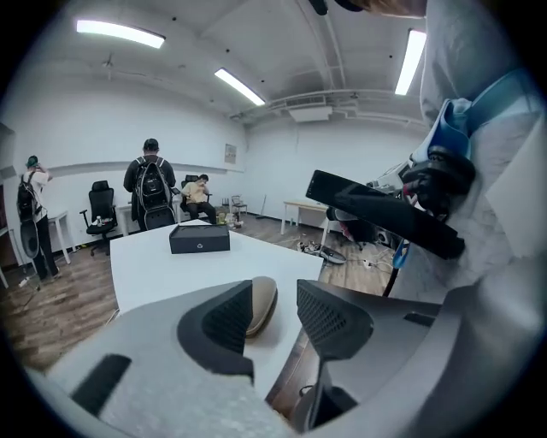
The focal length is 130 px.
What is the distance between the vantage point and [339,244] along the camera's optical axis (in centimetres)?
255.1

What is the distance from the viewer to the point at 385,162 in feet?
7.716

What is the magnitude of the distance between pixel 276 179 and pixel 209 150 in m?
2.114

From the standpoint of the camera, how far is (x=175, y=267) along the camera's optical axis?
0.367 metres

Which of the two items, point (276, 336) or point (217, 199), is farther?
point (217, 199)

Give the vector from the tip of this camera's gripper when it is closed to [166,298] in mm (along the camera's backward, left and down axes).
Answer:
(-137, 283, 158)

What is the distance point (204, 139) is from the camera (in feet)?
9.498

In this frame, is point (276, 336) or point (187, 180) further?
point (187, 180)

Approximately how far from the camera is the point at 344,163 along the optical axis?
2879 millimetres

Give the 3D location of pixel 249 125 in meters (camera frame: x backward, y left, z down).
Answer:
(-4.075, 0.789, -3.320)

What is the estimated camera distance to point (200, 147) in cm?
286.2

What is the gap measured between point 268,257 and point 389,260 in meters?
2.673

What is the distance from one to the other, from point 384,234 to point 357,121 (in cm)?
389.0

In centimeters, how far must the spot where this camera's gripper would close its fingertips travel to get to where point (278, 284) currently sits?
29.5

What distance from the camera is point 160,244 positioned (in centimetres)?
48.3

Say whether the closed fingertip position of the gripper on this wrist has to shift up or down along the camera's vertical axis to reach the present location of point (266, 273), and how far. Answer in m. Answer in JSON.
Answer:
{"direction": "down", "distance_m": 0.134}

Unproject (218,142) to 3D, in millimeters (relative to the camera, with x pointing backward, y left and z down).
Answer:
(-3277, 1540, -2154)

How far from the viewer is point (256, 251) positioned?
546mm

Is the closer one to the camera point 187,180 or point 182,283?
point 182,283

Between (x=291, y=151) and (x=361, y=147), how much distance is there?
1.928 meters

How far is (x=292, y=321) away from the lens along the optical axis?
24.5 centimetres

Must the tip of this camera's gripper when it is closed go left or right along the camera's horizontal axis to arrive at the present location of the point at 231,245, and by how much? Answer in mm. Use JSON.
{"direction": "left", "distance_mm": 196}

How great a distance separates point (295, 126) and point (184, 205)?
369.2cm

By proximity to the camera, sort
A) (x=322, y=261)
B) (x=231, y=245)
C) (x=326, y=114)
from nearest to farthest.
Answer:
(x=322, y=261) < (x=231, y=245) < (x=326, y=114)

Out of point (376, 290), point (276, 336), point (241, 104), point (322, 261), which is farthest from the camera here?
point (241, 104)

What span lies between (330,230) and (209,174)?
365.9 centimetres

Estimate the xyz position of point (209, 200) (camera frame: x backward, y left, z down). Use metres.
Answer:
(-3.528, 1.797, -0.477)
